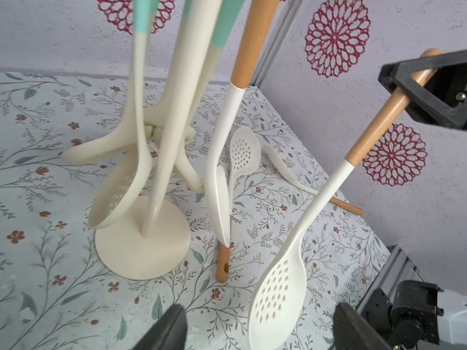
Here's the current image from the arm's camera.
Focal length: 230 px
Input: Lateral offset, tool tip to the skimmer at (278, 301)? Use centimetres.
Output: 1.6 cm right.
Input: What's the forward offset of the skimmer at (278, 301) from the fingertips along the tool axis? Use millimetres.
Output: 133 mm.
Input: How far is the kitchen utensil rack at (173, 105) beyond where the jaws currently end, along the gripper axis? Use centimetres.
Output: 15.2 cm.
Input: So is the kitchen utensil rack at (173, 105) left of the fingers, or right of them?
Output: Left.
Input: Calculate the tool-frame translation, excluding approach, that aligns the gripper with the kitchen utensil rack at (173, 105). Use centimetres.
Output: 8.2 cm left and 5.4 cm up.
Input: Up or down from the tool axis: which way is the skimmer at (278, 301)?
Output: Down.
